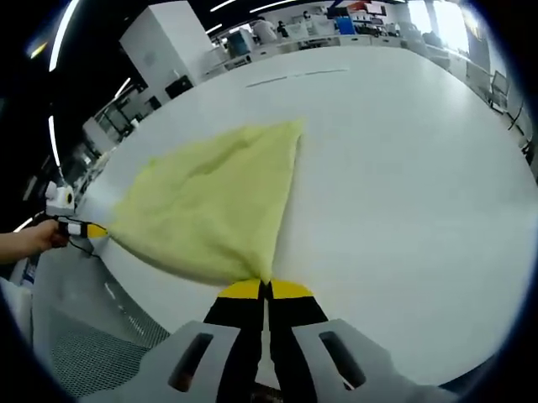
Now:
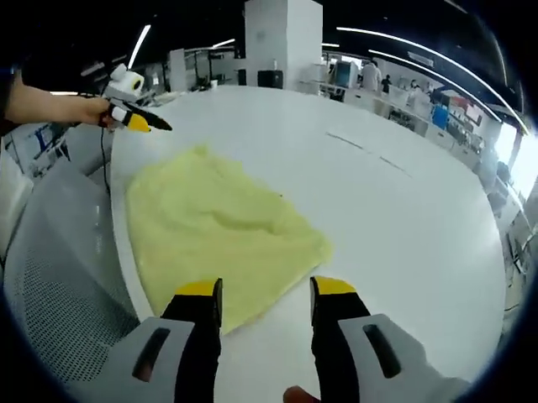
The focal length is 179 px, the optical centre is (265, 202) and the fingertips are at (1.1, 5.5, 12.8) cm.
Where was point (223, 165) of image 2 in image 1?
[179, 152]
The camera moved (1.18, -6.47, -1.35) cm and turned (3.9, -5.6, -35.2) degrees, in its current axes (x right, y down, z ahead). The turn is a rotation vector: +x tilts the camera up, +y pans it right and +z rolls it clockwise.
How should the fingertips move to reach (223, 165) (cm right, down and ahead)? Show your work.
In image 1: (179, 152)
Lens distortion: too large to triangulate
Depth ≈ 33.2 cm
Right of the camera ≈ -8.1 cm
Down from the camera ≈ -7.0 cm
From the fingertips = (right, down, depth) - fingertips = (-8.1, -7.0, 33.2) - (1.1, 5.5, 12.8) = (-9.2, -12.5, 20.4) cm
Between the fingers? no
